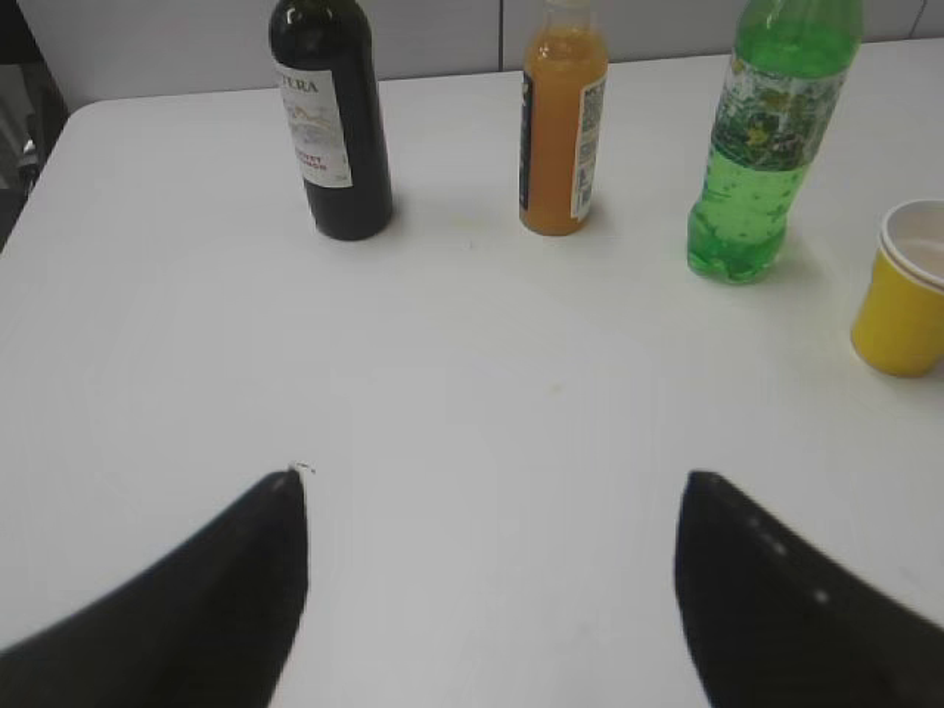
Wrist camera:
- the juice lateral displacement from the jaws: 5 cm to the right
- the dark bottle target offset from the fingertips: 9 cm to the left, 4 cm up, 36 cm forward
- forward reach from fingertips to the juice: 36 cm
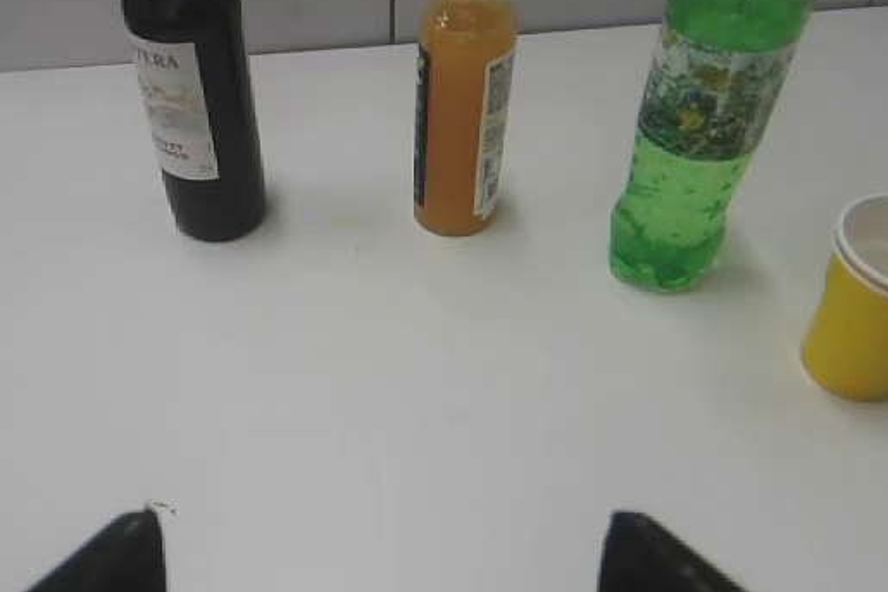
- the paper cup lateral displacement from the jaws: 21 cm to the right
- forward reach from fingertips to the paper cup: 26 cm
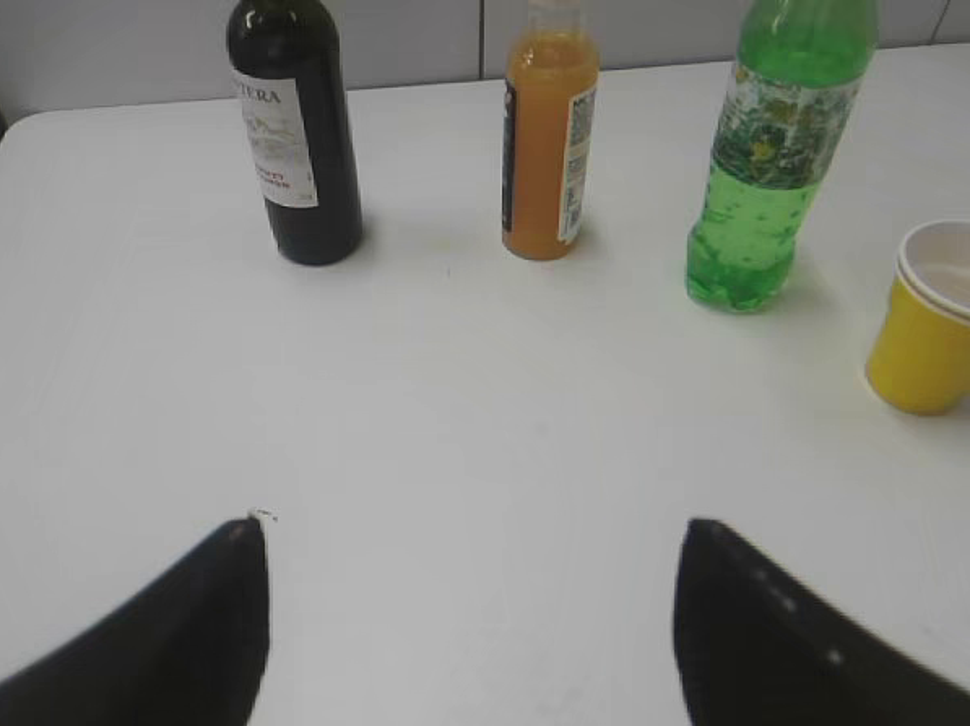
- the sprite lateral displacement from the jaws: 14 cm to the right
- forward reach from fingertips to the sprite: 29 cm
